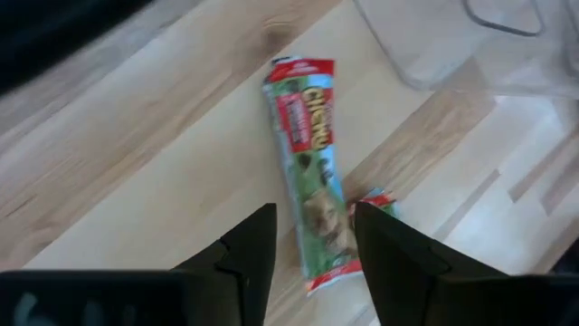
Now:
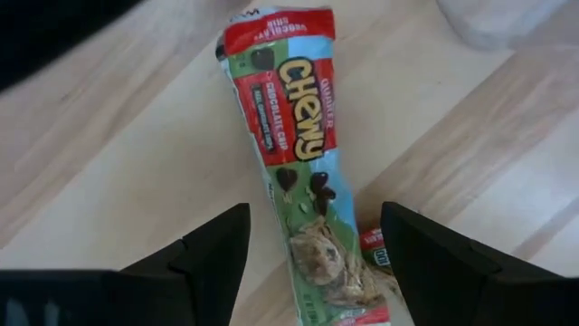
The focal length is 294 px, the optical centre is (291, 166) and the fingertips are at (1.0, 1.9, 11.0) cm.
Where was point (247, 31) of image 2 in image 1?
[284, 68]
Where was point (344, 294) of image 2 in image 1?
[336, 244]
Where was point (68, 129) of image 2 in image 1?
[152, 124]
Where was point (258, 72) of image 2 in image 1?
[290, 93]
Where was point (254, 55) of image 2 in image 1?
[288, 83]
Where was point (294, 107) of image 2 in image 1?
[311, 116]
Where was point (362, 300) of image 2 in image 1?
[347, 249]
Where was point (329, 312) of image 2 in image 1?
[327, 257]
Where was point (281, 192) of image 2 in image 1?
[300, 170]
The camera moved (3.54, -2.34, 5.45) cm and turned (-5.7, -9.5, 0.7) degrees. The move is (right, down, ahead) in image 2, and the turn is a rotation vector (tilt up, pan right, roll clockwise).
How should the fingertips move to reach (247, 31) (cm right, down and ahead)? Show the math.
In image 1: (284, 68)
Lens distortion: small
Without the rotation = (284, 68) rotated by (5.7, 9.5, -0.7) degrees = (332, 33)
Parallax in x = 332 − 247 = 85 px
Pixels from centre = 332 − 291 = 41 px
Depth = (focal length × move right − pixels from centre × move ahead) ÷ parallax = (294 × 3.54 − 41 × 5.45) ÷ 85 = (1040.76 − 223.45) ÷ 85 = 817.31 ÷ 85 = 9.6 cm
Right of the camera = (x − centre x) × depth ÷ focal length = (247 − 291) × 9.6 ÷ 294 = -1.4 cm
Down from the camera = (y − centre y) × depth ÷ focal length = (31 − 166) × 9.6 ÷ 294 = -4.4 cm
From the fingertips = (right, down, depth) − fingertips = (-1.4, -4.4, 9.6) − (1.0, 1.9, 11.0) = (-2.4, -6.3, -1.4) cm
If I closed now, would that point be between the fingertips? no
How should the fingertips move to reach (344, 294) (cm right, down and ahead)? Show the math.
In image 1: (336, 244)
Lens distortion: small
Without the rotation = (336, 244) rotated by (5.7, 9.5, -0.7) degrees = (387, 215)
Parallax in y = 215 − 294 = -79 px
Pixels from centre = 215 − 166 = 49 px
Depth = (focal length × move down − pixels from centre × move ahead) ÷ parallax = (294 × (-2.34) − 49 × 5.45) ÷ (-79) = (-687.96 − 267.05) ÷ (-79) = -955.01 ÷ (-79) = 12.1 cm
Right of the camera = (x − centre x) × depth ÷ focal length = (344 − 291) × 12.1 ÷ 294 = 2.2 cm
Down from the camera = (y − centre y) × depth ÷ focal length = (294 − 166) × 12.1 ÷ 294 = 5.3 cm
From the fingertips = (right, down, depth) − fingertips = (2.2, 5.3, 12.1) − (1.0, 1.9, 11.0) = (1.2, 3.4, 1.1) cm
If I closed now, would that point be between the fingertips? no
